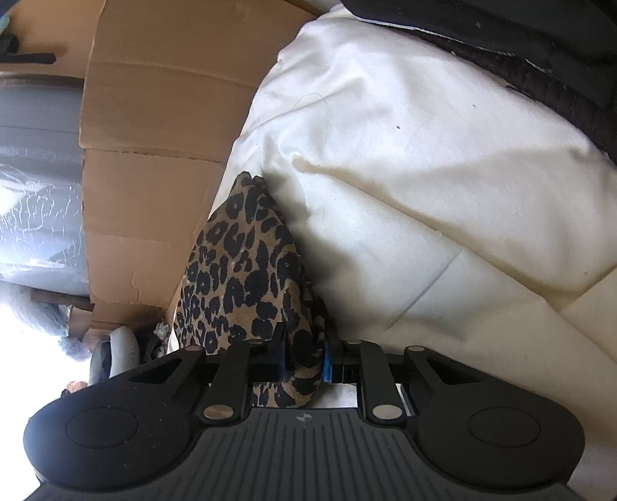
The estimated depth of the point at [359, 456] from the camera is 4.3 cm.
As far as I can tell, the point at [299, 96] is 19.3 cm from the camera.
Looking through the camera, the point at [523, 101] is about 7.1 cm away.
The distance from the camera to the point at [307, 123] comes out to 18.0 cm.
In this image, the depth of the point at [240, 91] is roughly 27.9 cm.
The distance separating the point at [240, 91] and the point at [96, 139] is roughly 18.3 cm.
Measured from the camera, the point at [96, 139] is 24.7 cm away.
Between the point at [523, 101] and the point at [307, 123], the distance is 14.0 cm.
